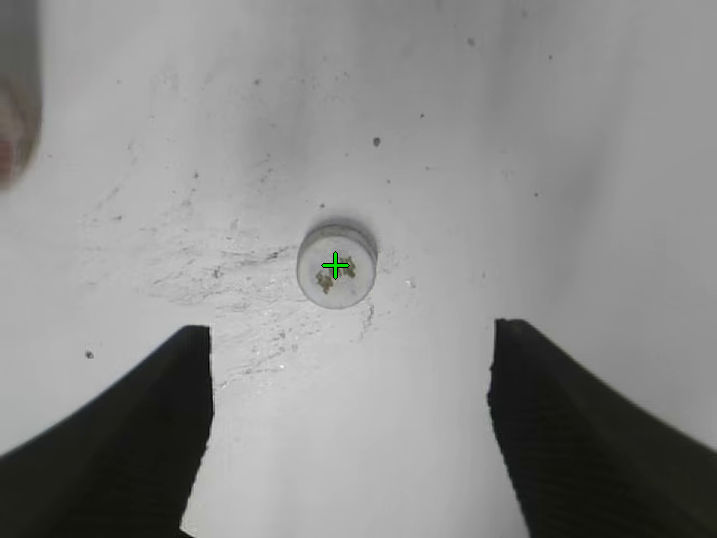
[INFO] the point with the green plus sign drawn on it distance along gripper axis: 7.7 cm.
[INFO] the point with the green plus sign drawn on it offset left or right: Left: 0.6 cm.
